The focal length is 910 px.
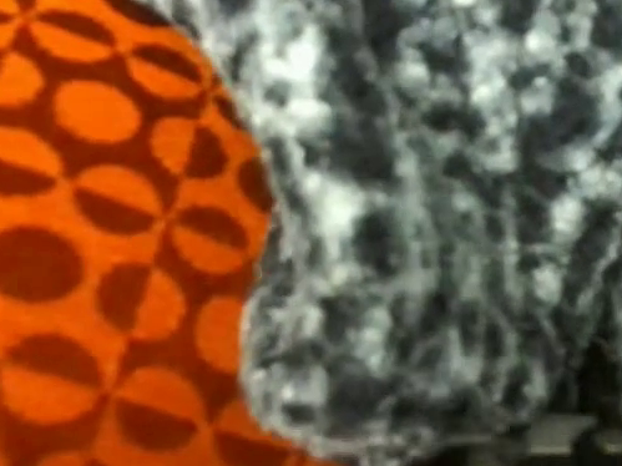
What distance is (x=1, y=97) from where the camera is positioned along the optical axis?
0.14 meters

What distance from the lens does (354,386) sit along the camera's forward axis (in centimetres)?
11.4

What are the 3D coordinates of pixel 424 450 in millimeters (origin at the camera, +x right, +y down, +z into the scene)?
(15, 29, 121)

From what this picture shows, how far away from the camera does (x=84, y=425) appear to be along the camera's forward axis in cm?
11.8

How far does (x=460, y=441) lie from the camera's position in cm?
12.0

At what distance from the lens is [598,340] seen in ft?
0.44

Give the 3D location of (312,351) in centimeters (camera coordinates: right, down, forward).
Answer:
(0.0, 1.5, 11.3)

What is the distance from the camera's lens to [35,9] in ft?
0.51

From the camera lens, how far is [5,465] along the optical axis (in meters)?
0.11

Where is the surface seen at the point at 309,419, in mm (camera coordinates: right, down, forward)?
(0, 23, 115)

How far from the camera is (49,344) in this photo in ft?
0.40

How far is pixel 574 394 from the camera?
133 millimetres
